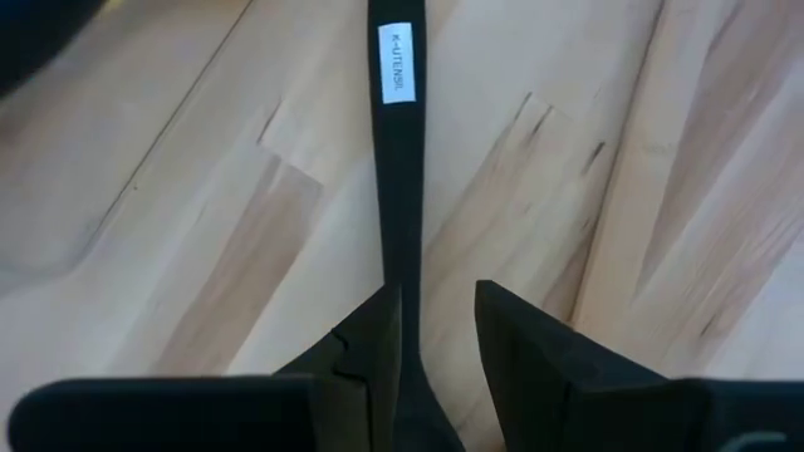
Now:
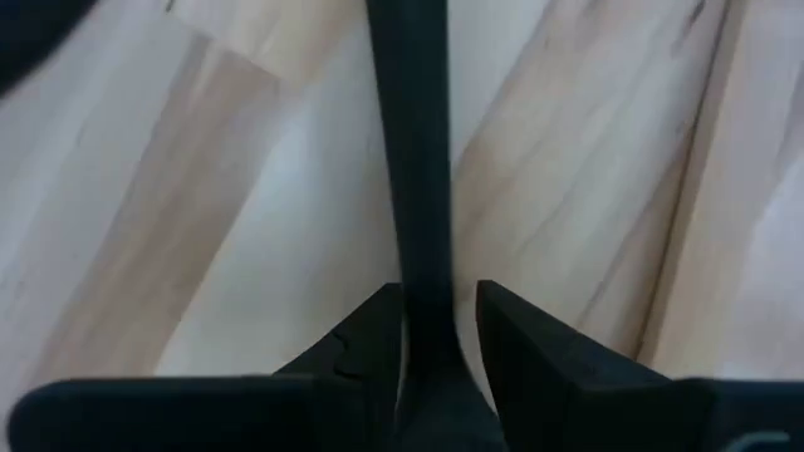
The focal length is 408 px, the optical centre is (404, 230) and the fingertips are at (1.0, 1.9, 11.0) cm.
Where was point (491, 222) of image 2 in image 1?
[452, 281]
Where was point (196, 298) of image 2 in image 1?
[257, 324]
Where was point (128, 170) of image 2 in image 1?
[226, 236]
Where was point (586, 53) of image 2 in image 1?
[521, 174]
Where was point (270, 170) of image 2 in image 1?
[312, 240]
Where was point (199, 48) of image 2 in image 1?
[274, 164]
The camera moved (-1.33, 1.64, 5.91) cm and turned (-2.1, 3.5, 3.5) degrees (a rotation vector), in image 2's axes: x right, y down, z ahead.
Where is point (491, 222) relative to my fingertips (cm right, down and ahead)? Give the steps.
Match in image 1: (452, 281)
Lens distortion: small
Corrected for the turn = (452, 281) rotated by (2.1, -3.5, -3.5) degrees = (429, 263)
Disparity in x = 429 − 491 = -62 px
Pixels from centre = 429 − 404 = 25 px
Depth = (focal length × move right − pixels from centre × move ahead) ÷ disparity = (408 × (-1.33) − 25 × 5.91) ÷ (-62) = (-542.64 − 147.75) ÷ (-62) = -690.39 ÷ (-62) = 11.1 cm
Right of the camera = (x − centre x) × depth ÷ focal length = (491 − 404) × 11.1 ÷ 408 = 2.4 cm
Down from the camera = (y − centre y) × depth ÷ focal length = (222 − 230) × 11.1 ÷ 408 = -0.2 cm
From the fingertips = (right, down, depth) − fingertips = (2.4, -0.2, 11.1) − (1.0, 1.9, 11.0) = (1.4, -2.1, 0.1) cm
If I closed now, would that point be between the fingertips? no
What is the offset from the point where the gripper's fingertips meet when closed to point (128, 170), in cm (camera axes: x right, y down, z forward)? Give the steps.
Match in image 1: (226, 236)
Lens distortion: small
Corrected for the turn = (226, 236) rotated by (2.1, -3.5, -3.5) degrees = (196, 233)
Disparity in x = 196 − 128 = 68 px
Pixels from centre = 196 − 404 = -208 px
Depth = (focal length × move right − pixels from centre × move ahead) ÷ disparity = (408 × (-1.33) − (-208) × 5.91) ÷ 68 = (-542.64 − (-1229.28)) ÷ 68 = 686.64 ÷ 68 = 10.1 cm
Right of the camera = (x − centre x) × depth ÷ focal length = (128 − 404) × 10.1 ÷ 408 = -6.8 cm
Down from the camera = (y − centre y) × depth ÷ focal length = (170 − 230) × 10.1 ÷ 408 = -1.5 cm
From the fingertips = (right, down, depth) − fingertips = (-6.8, -1.5, 10.1) − (1.0, 1.9, 11.0) = (-7.8, -3.4, -0.9) cm
If I closed now, would that point be between the fingertips? no
